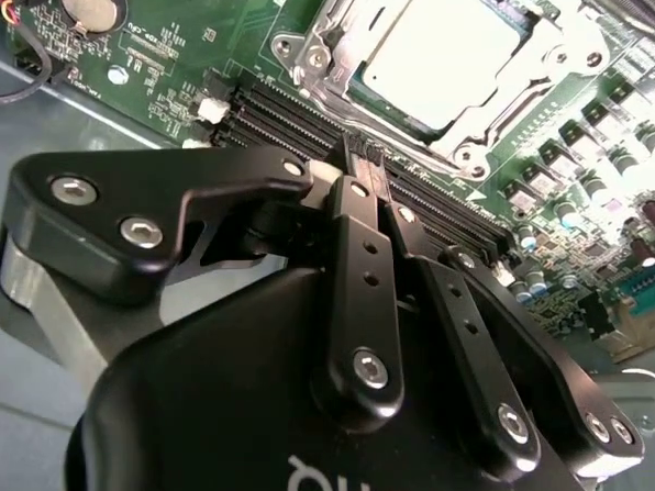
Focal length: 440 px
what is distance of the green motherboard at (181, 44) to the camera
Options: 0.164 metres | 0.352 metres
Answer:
0.164 metres
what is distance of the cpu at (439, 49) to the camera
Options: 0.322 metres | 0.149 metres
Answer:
0.149 metres
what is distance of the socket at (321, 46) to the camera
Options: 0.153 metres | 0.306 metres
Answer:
0.153 metres
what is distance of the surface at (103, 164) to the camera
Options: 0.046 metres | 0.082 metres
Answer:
0.082 metres
